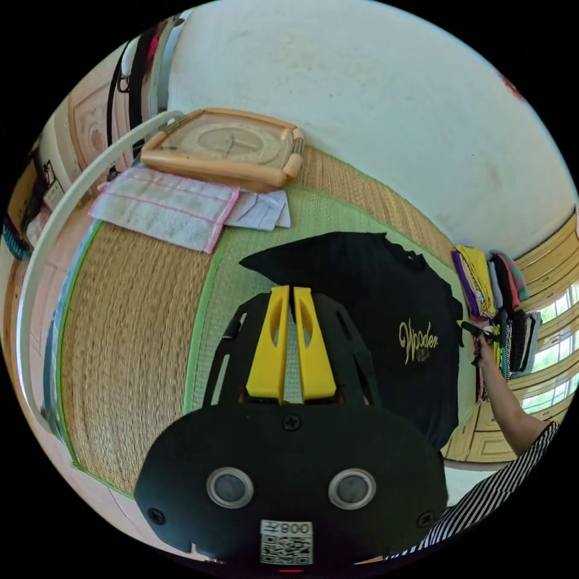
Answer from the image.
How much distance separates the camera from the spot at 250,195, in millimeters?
316
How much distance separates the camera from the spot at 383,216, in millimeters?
482
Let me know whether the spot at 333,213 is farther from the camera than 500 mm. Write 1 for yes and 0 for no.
0
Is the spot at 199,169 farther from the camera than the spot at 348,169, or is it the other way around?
spot at 348,169
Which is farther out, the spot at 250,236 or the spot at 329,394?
spot at 250,236
